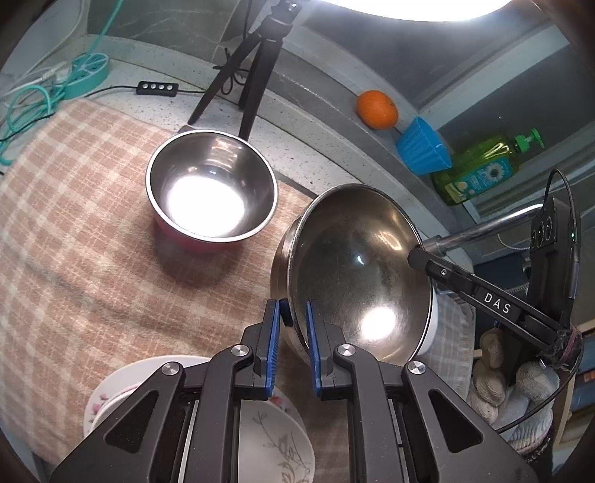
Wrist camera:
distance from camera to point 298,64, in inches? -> Around 12.1 in.
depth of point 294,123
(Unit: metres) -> Its depth is about 0.335 m.
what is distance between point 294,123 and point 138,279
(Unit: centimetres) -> I'd say 31.7 cm.
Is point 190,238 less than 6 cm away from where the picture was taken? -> No
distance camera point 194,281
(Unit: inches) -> It's about 7.3 in away.
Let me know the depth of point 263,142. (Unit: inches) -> Approximately 12.6 in.
